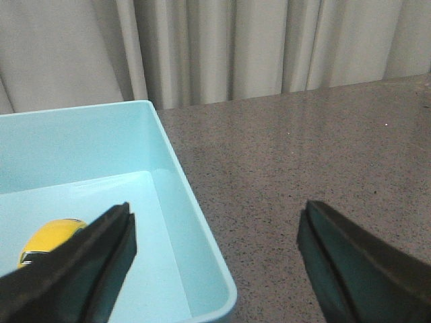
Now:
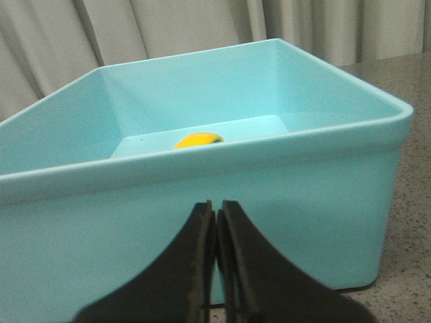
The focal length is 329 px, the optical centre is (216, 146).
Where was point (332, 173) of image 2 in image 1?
out of view
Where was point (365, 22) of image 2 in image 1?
[235, 62]
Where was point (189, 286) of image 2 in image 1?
on the gripper
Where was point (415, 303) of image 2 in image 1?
out of view
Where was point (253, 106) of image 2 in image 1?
[125, 162]
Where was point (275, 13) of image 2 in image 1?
[151, 47]
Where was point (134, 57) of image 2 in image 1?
out of view
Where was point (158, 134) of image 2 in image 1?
[13, 195]
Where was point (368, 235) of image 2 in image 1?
out of view
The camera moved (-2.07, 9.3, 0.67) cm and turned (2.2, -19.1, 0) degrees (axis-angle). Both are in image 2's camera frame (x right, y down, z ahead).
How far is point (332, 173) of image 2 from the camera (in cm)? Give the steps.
In image 1: out of view, so can't triangulate
Estimated depth: about 14.4 cm
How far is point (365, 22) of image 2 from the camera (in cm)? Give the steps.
In image 1: (235, 62)
Lens distortion: small
With the camera's turn undone = (235, 62) rotated by (-2.2, 19.1, 0) degrees = (351, 69)
Parallax in y = 69 - 22 = 47 px
Pixels from centre = 69 - 146 = -77 px
Depth = (focal length * move down - pixels from centre * move ahead) / parallax = (329 * 9.3 - (-77) * 0.67) / 47 = (3059.7 - (-51.59)) / 47 = 3111.29 / 47 = 66.2 cm
